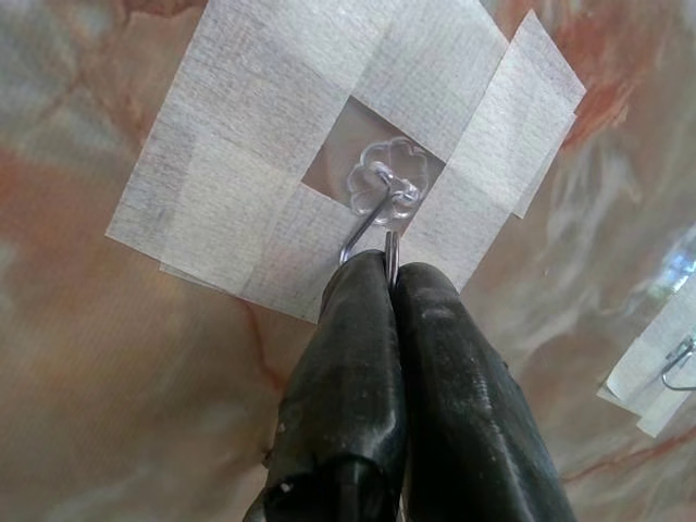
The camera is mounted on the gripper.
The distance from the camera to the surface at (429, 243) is 12.5 centimetres.
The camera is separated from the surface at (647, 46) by 13.1 centimetres.
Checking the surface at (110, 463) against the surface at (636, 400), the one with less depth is the surface at (110, 463).
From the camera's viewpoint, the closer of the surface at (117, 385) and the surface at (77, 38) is the surface at (77, 38).
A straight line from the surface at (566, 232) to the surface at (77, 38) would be 14.5 centimetres long.
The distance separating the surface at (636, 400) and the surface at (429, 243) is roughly 17.5 centimetres.
